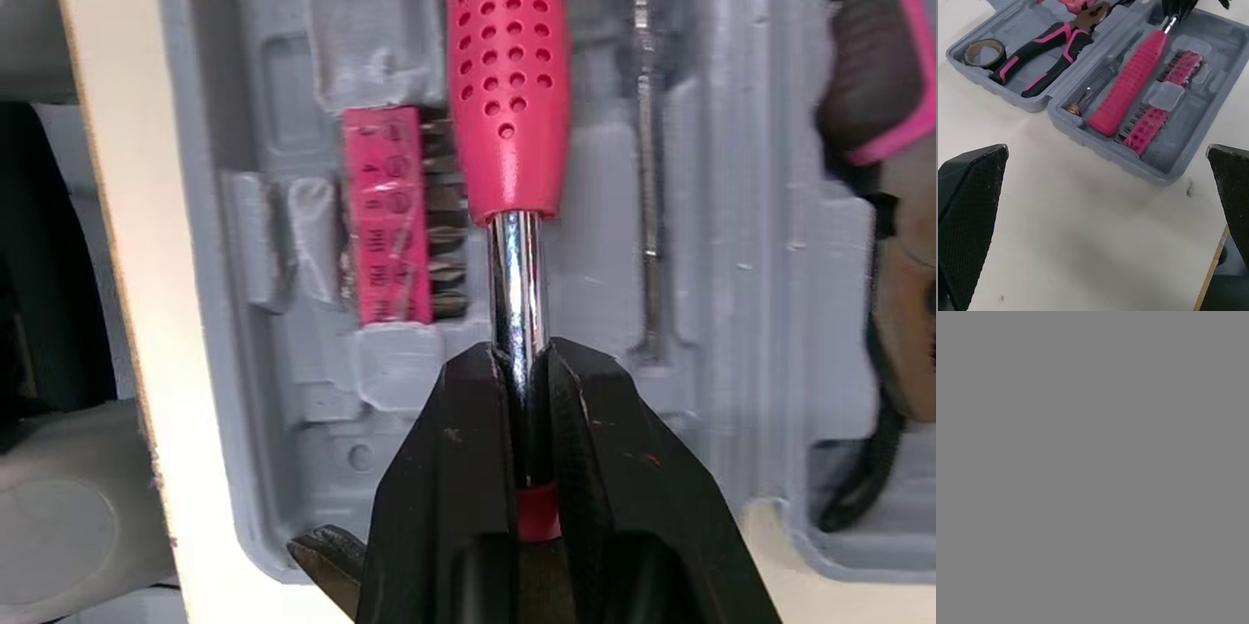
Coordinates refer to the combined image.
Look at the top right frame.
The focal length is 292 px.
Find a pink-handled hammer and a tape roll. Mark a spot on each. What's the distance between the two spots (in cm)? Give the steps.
Pink-handled hammer: at (1130, 81), depth ~ 25.9 cm
Tape roll: at (985, 51), depth ~ 30.3 cm
Offset in the image plane ~ 15.0 cm
Depth offset = 30.3 - 25.9 = 4.4 cm
Total distance = sqrt(offset in the image plane**2 + depth offset**2) = sqrt(15.0**2 + 4.4**2) = 15.6 cm
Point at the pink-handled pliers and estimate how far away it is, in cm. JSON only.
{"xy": [1072, 47], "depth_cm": 29.0}
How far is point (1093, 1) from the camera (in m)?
0.34
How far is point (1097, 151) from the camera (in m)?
0.23
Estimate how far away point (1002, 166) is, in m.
0.10
